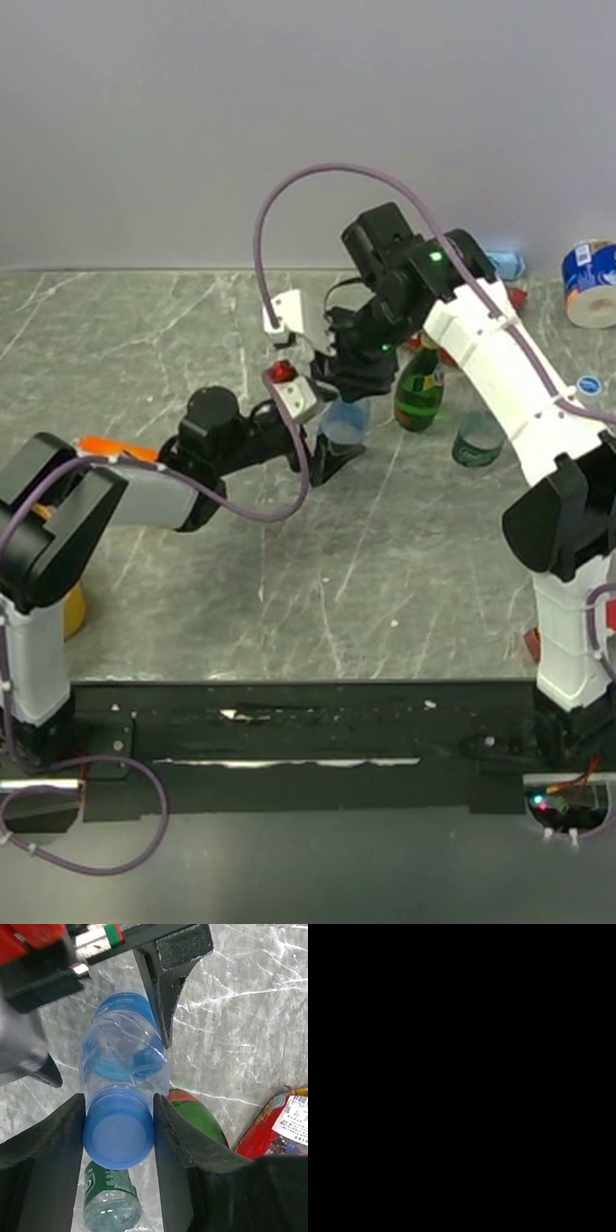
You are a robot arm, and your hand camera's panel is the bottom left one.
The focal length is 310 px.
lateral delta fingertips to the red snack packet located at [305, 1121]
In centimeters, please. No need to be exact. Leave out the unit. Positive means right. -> 21
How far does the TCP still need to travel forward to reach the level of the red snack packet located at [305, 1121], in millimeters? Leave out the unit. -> 102
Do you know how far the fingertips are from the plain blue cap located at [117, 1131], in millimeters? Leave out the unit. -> 20
